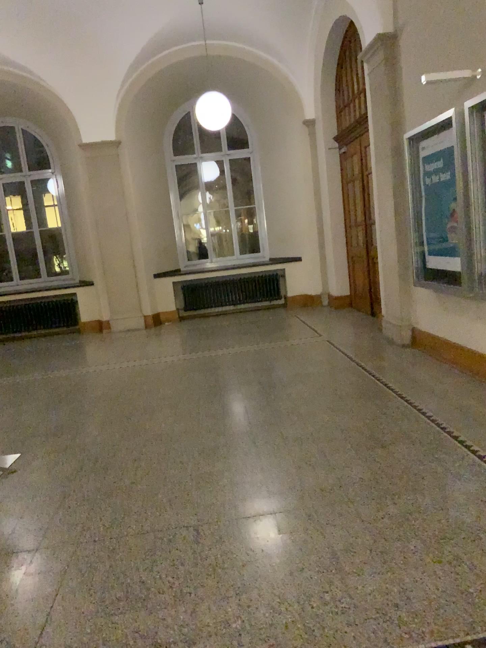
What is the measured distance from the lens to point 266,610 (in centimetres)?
204

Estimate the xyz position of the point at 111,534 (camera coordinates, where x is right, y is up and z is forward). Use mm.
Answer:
(-653, -1087, 2697)

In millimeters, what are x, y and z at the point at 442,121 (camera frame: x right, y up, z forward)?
(1641, 1595, 4398)

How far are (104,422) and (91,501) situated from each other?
1414 millimetres

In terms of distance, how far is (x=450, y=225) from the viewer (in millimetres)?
4609

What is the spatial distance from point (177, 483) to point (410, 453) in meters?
1.40

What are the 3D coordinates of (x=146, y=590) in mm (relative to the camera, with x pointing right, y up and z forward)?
(-394, -1131, 2234)

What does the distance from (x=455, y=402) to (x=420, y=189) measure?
204 centimetres

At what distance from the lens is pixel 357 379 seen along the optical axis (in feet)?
16.0

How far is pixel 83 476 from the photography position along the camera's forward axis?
3.44m

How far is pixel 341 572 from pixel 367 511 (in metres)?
0.49

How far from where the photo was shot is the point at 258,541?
2.49 meters

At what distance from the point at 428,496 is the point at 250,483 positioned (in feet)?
3.16

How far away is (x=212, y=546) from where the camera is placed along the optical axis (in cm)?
249

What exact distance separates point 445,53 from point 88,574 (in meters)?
4.50

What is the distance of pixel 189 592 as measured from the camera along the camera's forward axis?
2.19 m

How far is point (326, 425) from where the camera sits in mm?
3854

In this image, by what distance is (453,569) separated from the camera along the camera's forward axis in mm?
2146
